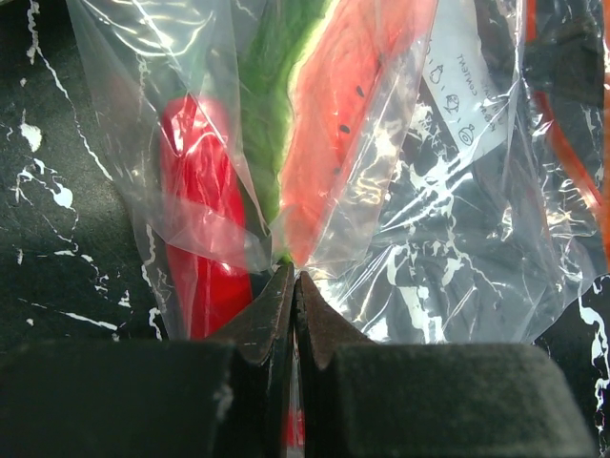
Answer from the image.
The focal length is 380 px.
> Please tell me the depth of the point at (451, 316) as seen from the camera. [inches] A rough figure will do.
It's about 8 in away.
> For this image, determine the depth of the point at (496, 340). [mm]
Depth: 223 mm.
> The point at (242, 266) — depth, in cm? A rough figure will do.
Around 14 cm.
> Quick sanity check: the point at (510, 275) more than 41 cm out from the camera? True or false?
False.
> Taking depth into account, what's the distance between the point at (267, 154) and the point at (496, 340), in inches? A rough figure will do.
My estimate is 7 in.
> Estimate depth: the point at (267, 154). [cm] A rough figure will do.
About 15 cm.
